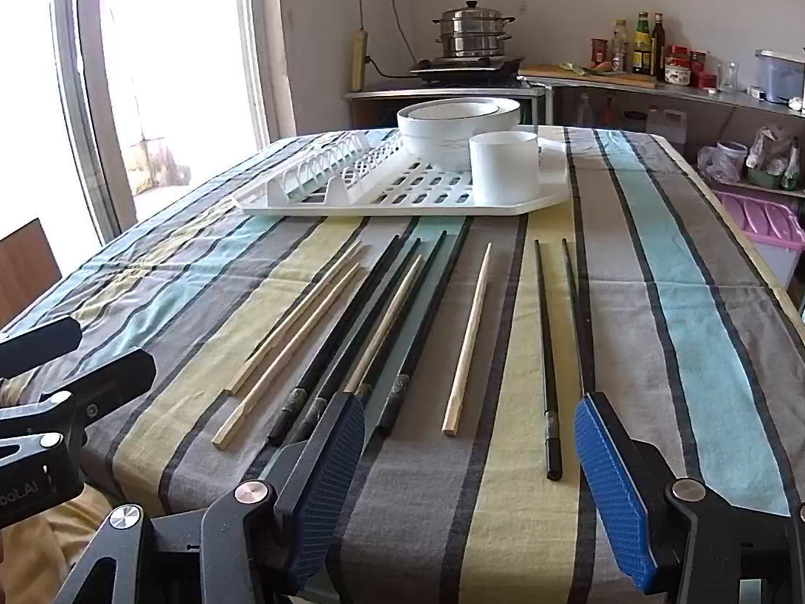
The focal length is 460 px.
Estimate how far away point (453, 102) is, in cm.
57.8
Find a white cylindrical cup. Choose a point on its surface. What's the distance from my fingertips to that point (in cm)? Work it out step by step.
Where the fingertips would meet: at (469, 414), depth ≈ 12.9 cm
White cylindrical cup: at (504, 161), depth ≈ 39.9 cm
Forward = object depth - fingertip depth = 39.9 - 12.9 = 27.0 cm
Right of the fingertips ≈ 3.4 cm
Down from the fingertips ≈ -15.2 cm
Straight-line distance = √(forward² + right² + down²) = √(27.0² + 3.4² + (-15.2)²) = 31.2 cm
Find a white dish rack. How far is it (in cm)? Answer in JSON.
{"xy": [307, 187], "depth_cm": 50.9}
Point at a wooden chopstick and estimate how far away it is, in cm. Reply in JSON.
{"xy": [262, 384], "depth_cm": 23.6}
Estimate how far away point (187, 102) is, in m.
2.347
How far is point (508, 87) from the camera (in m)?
1.297
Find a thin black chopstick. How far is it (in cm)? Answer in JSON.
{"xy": [397, 394], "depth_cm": 23.1}
